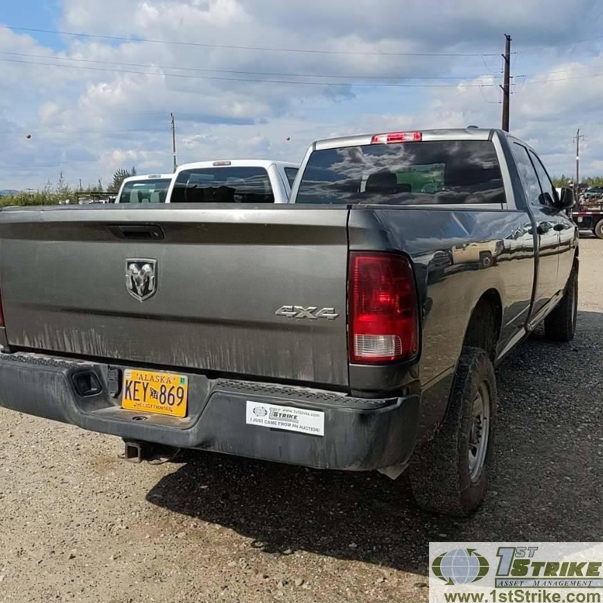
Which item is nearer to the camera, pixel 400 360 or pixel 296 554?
pixel 400 360

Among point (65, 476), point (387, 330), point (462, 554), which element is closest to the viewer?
point (387, 330)

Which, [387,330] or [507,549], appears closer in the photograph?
[387,330]

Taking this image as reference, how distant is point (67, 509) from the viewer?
3383 millimetres

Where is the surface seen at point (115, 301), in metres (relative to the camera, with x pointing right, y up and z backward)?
(-0.81, 0.00, -2.83)

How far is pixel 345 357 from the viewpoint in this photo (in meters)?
2.40

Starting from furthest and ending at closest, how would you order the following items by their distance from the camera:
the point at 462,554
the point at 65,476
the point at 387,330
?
the point at 65,476
the point at 462,554
the point at 387,330

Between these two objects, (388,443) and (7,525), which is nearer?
(388,443)

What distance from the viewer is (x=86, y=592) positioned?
2684 mm

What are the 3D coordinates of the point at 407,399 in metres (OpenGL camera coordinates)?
(0.40, -0.37, -2.42)

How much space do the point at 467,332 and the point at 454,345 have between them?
0.53 m

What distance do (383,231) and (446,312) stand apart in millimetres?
579

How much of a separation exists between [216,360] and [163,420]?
358 mm

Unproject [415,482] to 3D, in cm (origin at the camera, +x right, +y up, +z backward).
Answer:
(53, -84, -302)

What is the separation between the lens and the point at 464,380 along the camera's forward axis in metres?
3.00

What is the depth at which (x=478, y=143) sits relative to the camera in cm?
442

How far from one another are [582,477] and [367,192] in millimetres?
2305

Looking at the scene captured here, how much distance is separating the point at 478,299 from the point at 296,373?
1.16 metres

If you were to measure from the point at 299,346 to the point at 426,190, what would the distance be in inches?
93.6

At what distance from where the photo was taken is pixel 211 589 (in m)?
2.69

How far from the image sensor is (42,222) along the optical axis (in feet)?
9.71

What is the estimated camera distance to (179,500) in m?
3.49

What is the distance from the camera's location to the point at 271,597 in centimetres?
263
